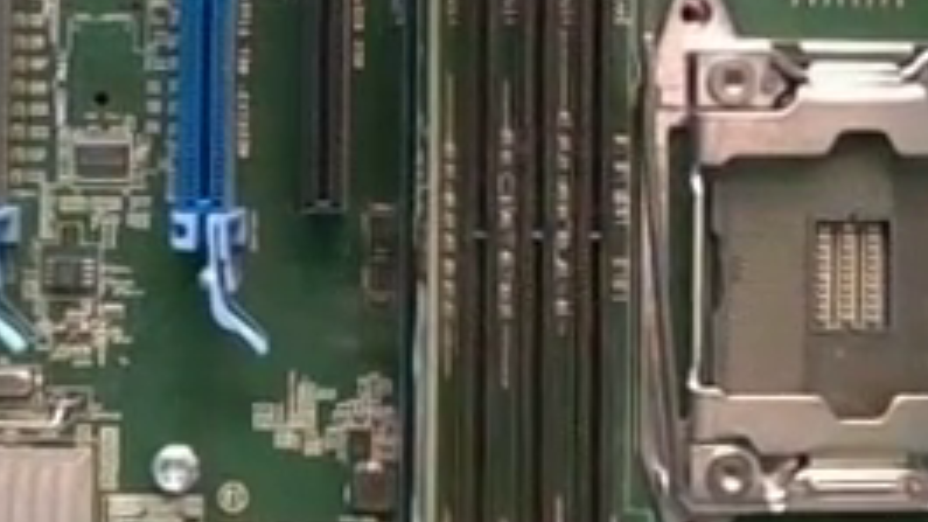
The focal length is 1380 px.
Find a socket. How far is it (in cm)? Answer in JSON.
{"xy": [856, 275], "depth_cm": 25.0}
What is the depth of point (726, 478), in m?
0.24
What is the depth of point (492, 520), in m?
0.24
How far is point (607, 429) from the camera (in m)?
0.25
